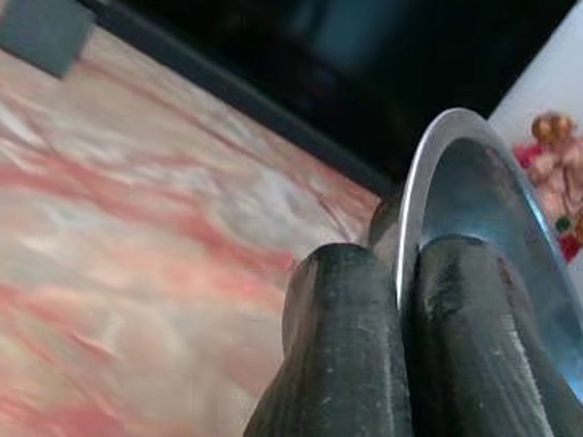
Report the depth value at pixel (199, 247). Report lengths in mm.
around 448 millimeters
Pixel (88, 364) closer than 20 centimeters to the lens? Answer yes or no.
no
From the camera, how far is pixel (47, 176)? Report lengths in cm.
around 41.3 centimeters
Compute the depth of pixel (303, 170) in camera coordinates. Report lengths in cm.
around 77.6 centimeters
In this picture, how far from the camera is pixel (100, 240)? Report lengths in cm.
around 38.3 centimeters
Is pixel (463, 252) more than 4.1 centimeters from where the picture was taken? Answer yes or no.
yes
